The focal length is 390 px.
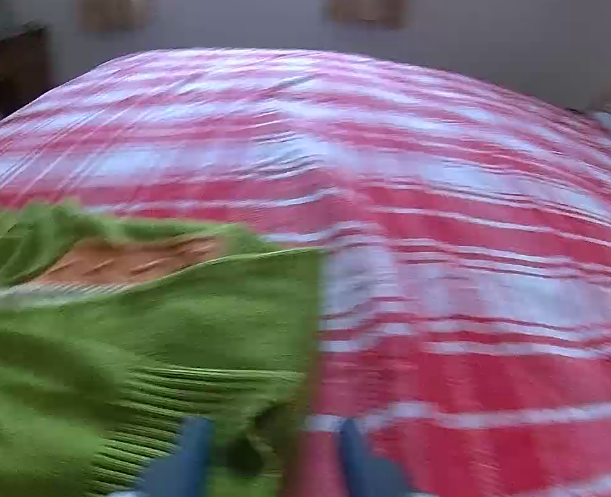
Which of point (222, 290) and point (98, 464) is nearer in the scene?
point (98, 464)

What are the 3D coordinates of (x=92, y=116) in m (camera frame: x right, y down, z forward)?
(-0.286, -0.199, 0.466)

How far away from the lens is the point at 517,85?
174.6 centimetres

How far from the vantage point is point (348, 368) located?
163mm

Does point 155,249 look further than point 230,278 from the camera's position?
Yes

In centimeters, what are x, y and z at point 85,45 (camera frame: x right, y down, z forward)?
(-113.3, -118.3, 167.5)

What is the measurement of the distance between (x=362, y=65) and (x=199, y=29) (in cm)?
123.0

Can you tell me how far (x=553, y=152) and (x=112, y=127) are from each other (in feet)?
2.038

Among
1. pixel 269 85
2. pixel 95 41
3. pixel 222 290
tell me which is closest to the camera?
pixel 222 290

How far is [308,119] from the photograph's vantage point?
0.435 m

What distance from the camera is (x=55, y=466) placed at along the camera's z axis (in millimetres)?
96

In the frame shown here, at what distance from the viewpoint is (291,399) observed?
0.433 feet

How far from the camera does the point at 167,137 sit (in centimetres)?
38.3

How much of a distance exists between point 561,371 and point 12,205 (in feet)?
1.342

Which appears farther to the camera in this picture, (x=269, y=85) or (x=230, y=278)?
(x=269, y=85)

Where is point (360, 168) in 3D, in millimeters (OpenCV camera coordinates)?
(48, -70, 333)

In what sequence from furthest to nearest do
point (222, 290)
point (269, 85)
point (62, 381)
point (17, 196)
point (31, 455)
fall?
point (269, 85) > point (17, 196) > point (222, 290) > point (62, 381) > point (31, 455)

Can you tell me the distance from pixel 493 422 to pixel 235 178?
247 mm

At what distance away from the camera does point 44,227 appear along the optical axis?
22.3cm

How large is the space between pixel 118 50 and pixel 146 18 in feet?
0.764

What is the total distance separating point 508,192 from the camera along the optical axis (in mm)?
340

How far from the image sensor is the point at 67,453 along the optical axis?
100 millimetres

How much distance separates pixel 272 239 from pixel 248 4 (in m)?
1.880
